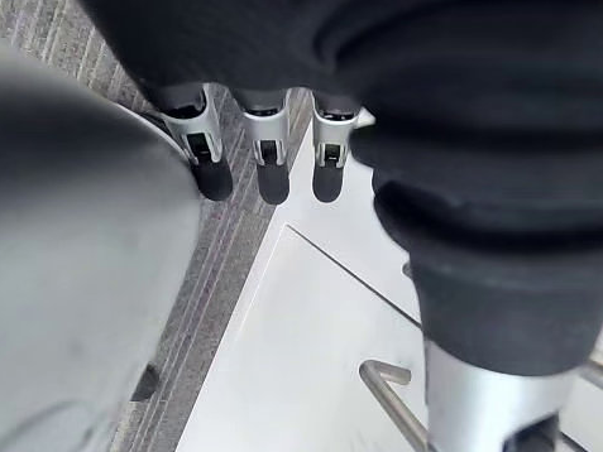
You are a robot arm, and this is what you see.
For the surface at 192,131 and the surface at 415,140, how much farther from the camera is the first?
about 8.9 centimeters
Depth to the surface at 76,10, please.
about 55.3 centimeters
What's the range from the camera to the surface at 127,260?
about 10.2 centimeters
Give me the range from the camera to the surface at 245,335.
about 63.6 centimeters
How much distance separates the camera from the surface at 170,398?
about 73.2 centimeters
What depth does the camera see the surface at 353,148 at?
about 6.9 centimeters
How far off is the surface at 192,131 from the surface at 76,10?
about 54.4 centimeters
